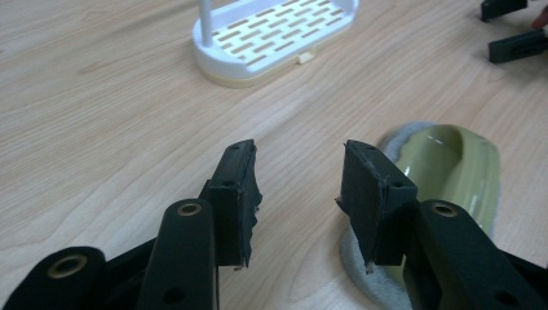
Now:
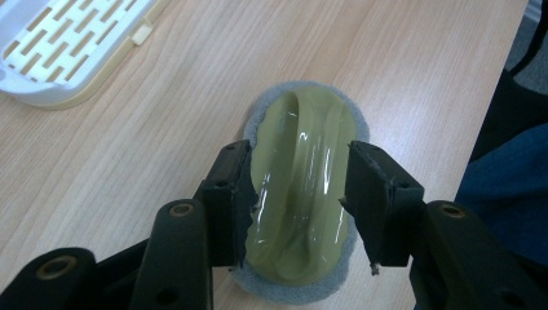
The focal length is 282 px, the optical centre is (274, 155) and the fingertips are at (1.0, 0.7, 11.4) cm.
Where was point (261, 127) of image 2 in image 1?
[406, 146]
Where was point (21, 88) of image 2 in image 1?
[219, 56]
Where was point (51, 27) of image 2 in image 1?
[244, 31]
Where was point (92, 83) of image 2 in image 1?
[261, 75]
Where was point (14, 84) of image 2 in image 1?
[216, 53]
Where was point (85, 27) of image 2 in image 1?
[269, 38]
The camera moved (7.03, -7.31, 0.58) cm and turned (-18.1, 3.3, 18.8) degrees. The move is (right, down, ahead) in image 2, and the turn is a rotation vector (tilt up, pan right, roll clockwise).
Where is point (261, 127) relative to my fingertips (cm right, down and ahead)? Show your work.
Match in image 1: (406, 146)
Lens distortion: small
Corrected for the turn = (406, 146) rotated by (18.1, -3.3, -18.8) degrees = (372, 12)
Shift in y = 12 - 127 = -115 px
Pixels from centre = 12 - 155 = -143 px
Depth = (focal length × move down - pixels from centre × move ahead) / shift = (282 × (-7.31) - (-143) × 0.58) / (-115) = (-2061.42 - (-82.94)) / (-115) = -1978.48 / (-115) = 17.2 cm
Right of the camera = (x - centre x) × depth / focal length = (261 - 274) × 17.2 / 282 = -0.8 cm
Down from the camera = (y - centre y) × depth / focal length = (127 - 155) × 17.2 / 282 = -1.7 cm
From the fingertips = (right, down, depth) - fingertips = (-0.8, -1.7, 17.2) - (1.0, 0.7, 11.4) = (-1.8, -2.4, 5.8) cm
Would closing now pinch that exact spot? no
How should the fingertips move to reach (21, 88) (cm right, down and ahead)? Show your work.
Match in image 1: (219, 56)
Lens distortion: small
Corrected for the turn = (219, 56) rotated by (18.1, -3.3, -18.8) degrees = (140, -29)
Shift in x = 140 - 21 = 119 px
Pixels from centre = 140 - 274 = -134 px
Depth = (focal length × move right - pixels from centre × move ahead) / shift = (282 × 7.03 - (-134) × 0.58) / 119 = (1982.46 - (-77.72)) / 119 = 2060.18 / 119 = 17.3 cm
Right of the camera ≈ -15.7 cm
Down from the camera ≈ -4.2 cm
From the fingertips = (right, down, depth) - fingertips = (-15.7, -4.2, 17.3) - (1.0, 0.7, 11.4) = (-16.7, -4.9, 5.9) cm
Would closing now pinch that exact spot? no
